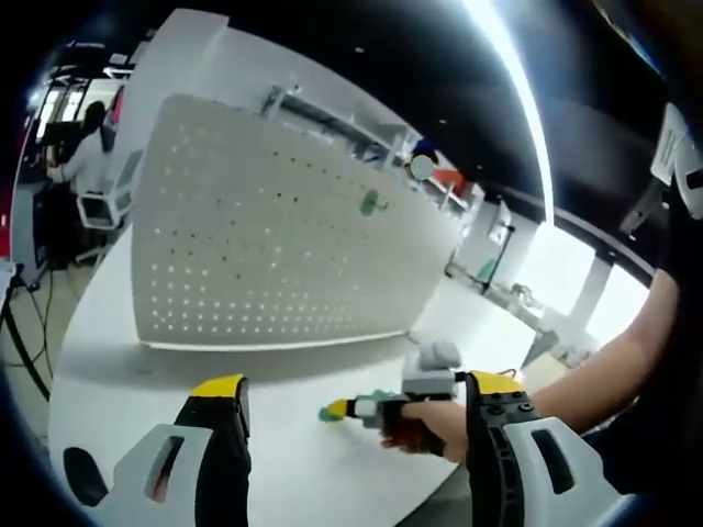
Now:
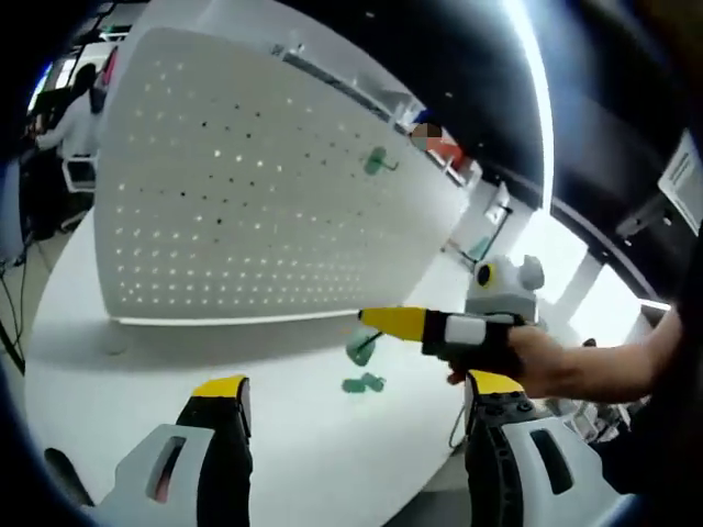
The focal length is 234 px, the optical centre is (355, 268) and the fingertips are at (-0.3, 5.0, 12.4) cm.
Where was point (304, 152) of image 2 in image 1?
[307, 200]
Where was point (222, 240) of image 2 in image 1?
[243, 277]
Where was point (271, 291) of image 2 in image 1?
[287, 320]
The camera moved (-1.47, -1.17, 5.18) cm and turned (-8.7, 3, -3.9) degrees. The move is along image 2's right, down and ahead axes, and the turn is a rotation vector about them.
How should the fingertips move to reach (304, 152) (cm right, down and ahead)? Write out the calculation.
Same point in image 1: (307, 200)
Lens distortion: small
With the camera's turn undone = (307, 200) rotated by (8.7, -3, 3.9) degrees = (297, 154)
Shift in x = 297 - 304 = -7 px, too small to triangulate
Depth by eye ≈ 24.8 cm
Right of the camera ≈ -5.9 cm
Down from the camera ≈ -13.8 cm
From the fingertips = (right, down, depth) - fingertips = (-5.9, -13.8, 24.8) - (-0.3, 5.0, 12.4) = (-5.6, -18.8, 12.4) cm
Would the fingertips close on that exact spot? no
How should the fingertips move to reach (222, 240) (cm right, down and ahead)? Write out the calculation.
Same point in image 1: (243, 277)
Lens distortion: too large to triangulate
Depth by eye ≈ 25.5 cm
Right of the camera ≈ -16.4 cm
Down from the camera ≈ -3.4 cm
From the fingertips = (right, down, depth) - fingertips = (-16.4, -3.4, 25.5) - (-0.3, 5.0, 12.4) = (-16.1, -8.4, 13.1) cm
Would the fingertips close on that exact spot? no
